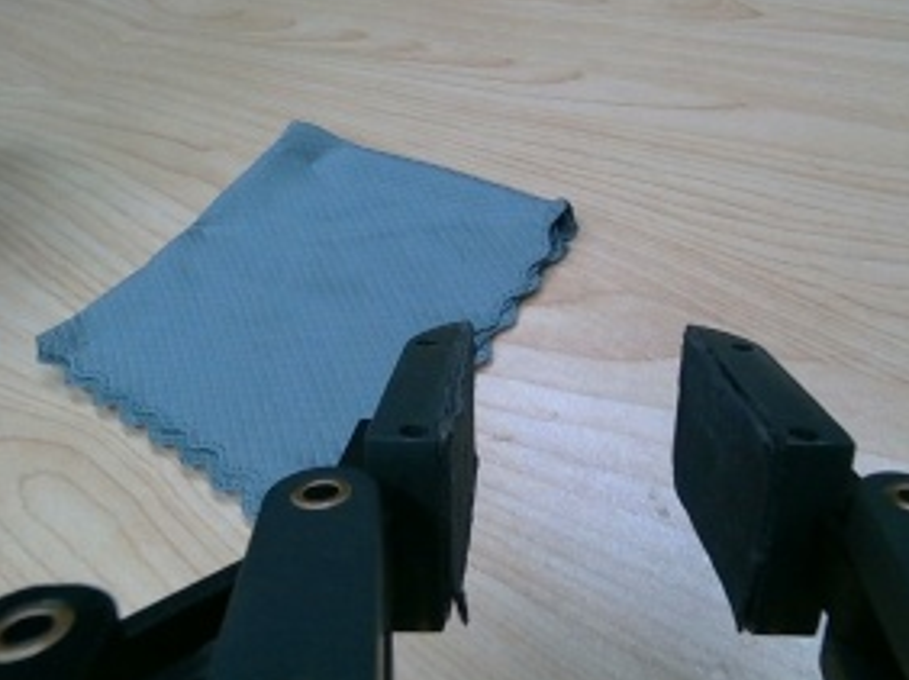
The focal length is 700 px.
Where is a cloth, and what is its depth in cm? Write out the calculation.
Pixel: (304, 298)
Edges: (154, 439), (470, 174)
Apparent size = √((470 - 154)² + (439 - 174)²) = 412 px
True size ≈ 12.5 cm
Depth = focal length · true size / apparent size = 700 · 12.5 / 412 = 21.2 cm
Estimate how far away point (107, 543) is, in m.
0.172
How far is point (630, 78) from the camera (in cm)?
26.4
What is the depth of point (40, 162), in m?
0.303
